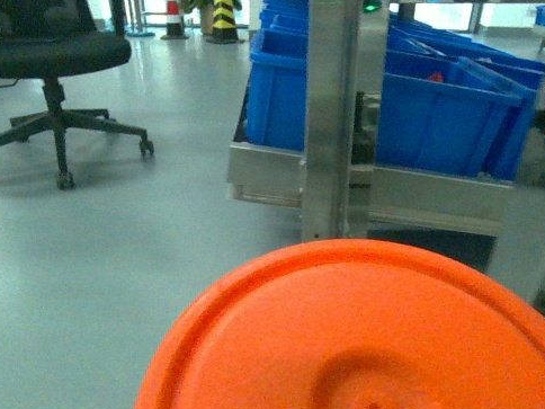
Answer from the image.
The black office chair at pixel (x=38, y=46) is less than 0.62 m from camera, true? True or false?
false
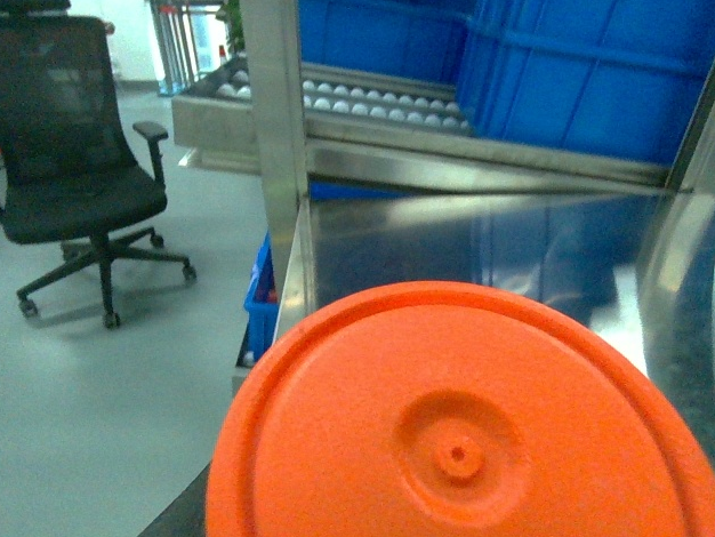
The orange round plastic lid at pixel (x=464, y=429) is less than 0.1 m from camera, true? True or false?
true
